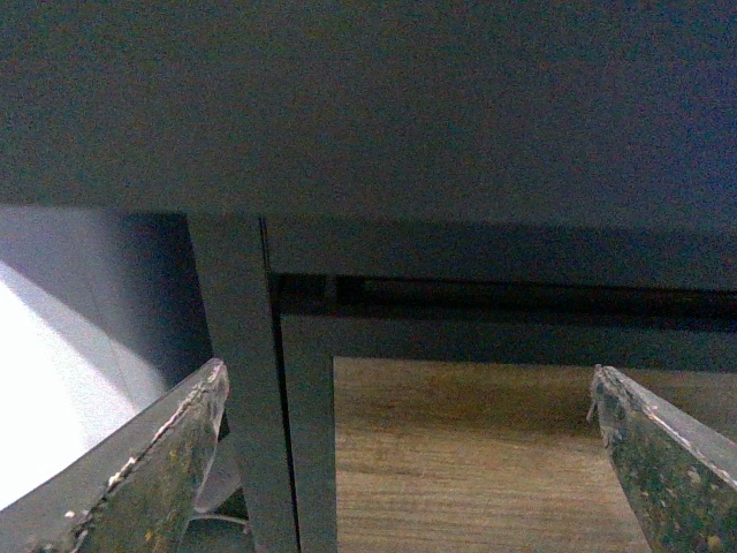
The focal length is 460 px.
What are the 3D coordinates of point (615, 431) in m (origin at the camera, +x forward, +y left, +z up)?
(0.093, -0.050, -0.030)

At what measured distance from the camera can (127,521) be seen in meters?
0.067

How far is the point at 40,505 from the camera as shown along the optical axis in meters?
0.061

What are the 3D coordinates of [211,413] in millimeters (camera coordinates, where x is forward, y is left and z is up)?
(92, 31, -26)

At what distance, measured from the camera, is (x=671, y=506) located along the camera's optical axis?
0.256 feet

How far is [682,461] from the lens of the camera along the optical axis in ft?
0.246

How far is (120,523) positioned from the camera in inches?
2.59

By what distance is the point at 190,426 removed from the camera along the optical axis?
84 mm

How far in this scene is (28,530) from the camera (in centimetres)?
5.7

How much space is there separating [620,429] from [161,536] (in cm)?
8.7

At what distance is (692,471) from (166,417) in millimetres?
87

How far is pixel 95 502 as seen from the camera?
61 mm

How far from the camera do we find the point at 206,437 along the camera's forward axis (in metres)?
0.090

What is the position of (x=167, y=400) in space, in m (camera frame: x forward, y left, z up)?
(0.083, 0.036, -0.021)

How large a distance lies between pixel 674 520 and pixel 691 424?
1.6 centimetres
